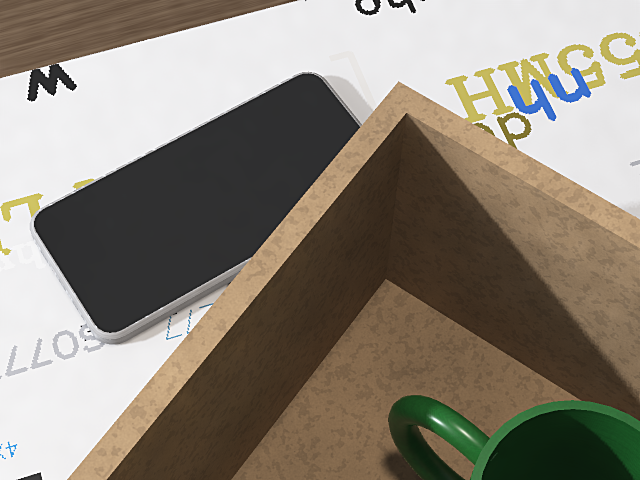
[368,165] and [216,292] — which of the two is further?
[216,292]

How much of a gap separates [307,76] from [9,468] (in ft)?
0.676

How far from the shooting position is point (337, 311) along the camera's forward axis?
0.492 meters

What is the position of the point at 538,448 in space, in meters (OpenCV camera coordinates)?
(0.073, 0.070, 0.447)

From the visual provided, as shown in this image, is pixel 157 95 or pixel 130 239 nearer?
pixel 130 239

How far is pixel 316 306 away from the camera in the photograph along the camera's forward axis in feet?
1.516

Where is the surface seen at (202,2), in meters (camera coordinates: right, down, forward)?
(-0.158, -0.319, 1.782)

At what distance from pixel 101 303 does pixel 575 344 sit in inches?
7.18

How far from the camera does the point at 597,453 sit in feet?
1.453

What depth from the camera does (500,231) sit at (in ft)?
1.473

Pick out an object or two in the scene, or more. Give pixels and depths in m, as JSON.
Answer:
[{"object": "phone", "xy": [190, 207], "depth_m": 0.540}]

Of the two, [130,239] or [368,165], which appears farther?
[130,239]

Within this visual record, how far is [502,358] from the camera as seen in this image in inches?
20.28

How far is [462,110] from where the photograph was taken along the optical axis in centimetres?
57.5

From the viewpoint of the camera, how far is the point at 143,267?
52.6 cm

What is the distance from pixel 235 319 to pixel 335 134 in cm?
18.2

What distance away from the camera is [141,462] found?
387mm

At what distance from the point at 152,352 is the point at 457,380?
0.390 ft
